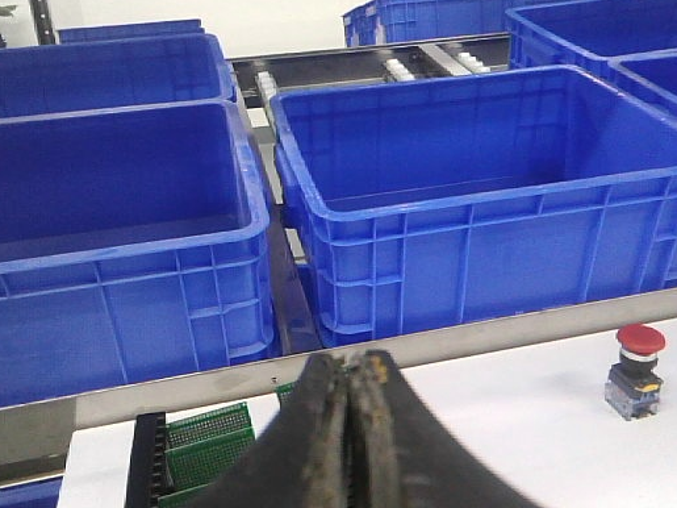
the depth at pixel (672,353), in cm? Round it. 65 centimeters
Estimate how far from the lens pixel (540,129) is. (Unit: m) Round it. 0.91 meters
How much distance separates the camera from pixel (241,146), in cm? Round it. 68 centimeters
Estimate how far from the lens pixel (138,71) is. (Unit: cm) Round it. 104 centimeters
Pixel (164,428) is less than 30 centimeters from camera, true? No
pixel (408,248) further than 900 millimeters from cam No
